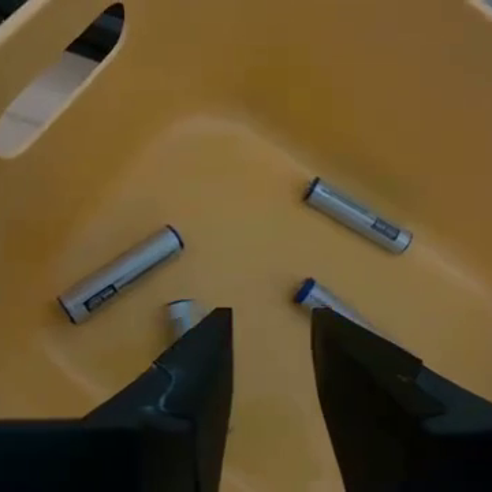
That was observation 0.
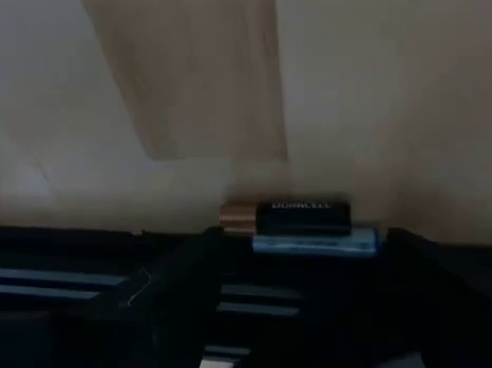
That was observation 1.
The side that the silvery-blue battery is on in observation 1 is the right.
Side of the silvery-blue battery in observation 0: left.
